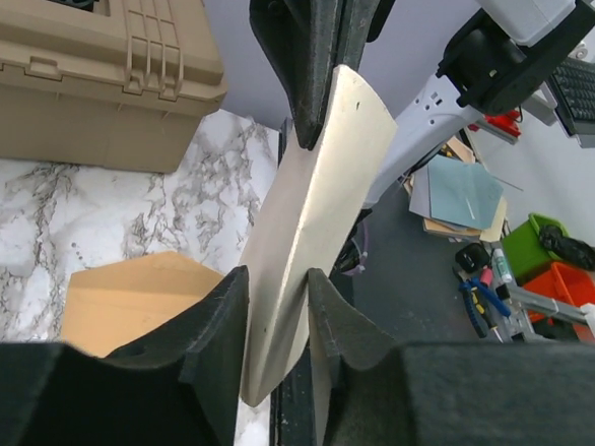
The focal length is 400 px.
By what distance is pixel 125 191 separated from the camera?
1.874ft

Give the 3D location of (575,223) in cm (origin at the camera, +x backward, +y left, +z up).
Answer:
(-225.1, -158.3, 0.0)

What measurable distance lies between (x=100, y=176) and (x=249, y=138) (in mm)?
293

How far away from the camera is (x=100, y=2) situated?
453 mm

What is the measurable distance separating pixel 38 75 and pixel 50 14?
0.196ft

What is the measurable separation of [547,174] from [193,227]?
2.521 m

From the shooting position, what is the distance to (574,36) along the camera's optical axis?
0.369 metres

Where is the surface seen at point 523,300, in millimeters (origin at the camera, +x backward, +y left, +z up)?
(-855, -489, -167)

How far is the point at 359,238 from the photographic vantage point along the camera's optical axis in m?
0.748

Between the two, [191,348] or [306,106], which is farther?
[306,106]

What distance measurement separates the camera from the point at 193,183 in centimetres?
64.0

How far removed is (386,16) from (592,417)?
0.616 feet

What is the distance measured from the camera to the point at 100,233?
0.517 metres

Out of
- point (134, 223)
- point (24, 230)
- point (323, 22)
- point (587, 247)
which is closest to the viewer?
point (323, 22)

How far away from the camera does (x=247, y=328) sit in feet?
0.459

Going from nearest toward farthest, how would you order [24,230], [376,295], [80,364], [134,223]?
[80,364]
[24,230]
[134,223]
[376,295]

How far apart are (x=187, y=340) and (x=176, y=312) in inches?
17.87

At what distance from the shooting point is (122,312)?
18.63 inches

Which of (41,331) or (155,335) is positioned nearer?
(155,335)

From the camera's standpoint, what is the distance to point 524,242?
7.206 ft

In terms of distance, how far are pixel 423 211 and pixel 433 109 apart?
427 millimetres

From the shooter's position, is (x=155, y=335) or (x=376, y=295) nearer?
(x=155, y=335)

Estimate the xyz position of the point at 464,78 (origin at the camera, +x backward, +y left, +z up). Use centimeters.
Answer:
(-43.8, -18.4, 15.9)
